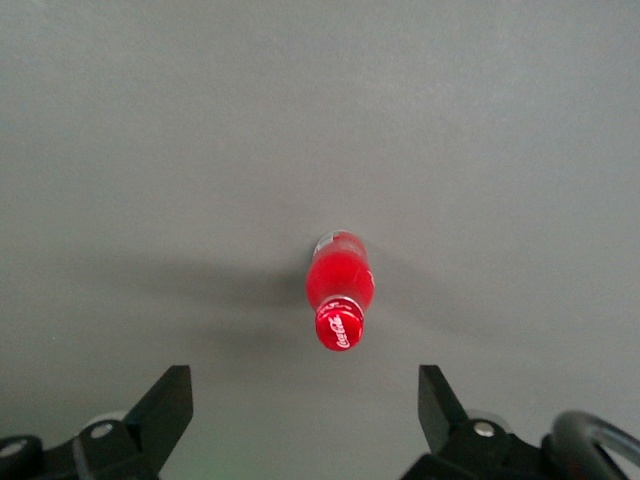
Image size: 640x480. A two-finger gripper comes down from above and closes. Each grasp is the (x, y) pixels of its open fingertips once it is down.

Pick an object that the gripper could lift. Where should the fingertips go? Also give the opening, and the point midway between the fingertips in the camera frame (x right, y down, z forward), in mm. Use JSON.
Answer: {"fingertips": [[309, 257], [379, 348]], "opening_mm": 73, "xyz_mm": [13, 39, 236]}

